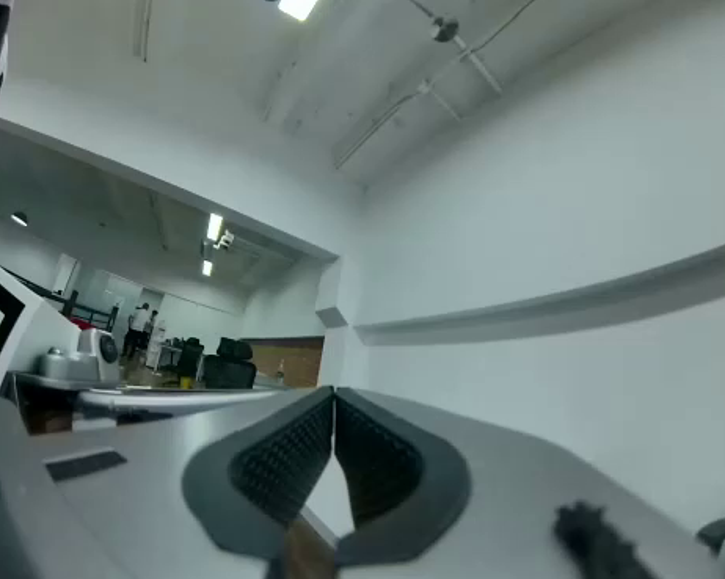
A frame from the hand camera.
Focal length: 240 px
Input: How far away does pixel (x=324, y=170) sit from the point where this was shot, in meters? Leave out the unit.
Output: 2.21
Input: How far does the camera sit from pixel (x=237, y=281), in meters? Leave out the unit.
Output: 5.62
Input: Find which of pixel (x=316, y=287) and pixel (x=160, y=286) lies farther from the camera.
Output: pixel (x=160, y=286)
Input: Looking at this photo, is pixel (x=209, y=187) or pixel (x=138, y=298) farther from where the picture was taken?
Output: pixel (x=138, y=298)
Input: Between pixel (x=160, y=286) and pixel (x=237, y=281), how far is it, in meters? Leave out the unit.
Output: 2.12
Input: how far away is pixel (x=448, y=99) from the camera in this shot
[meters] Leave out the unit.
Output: 1.47
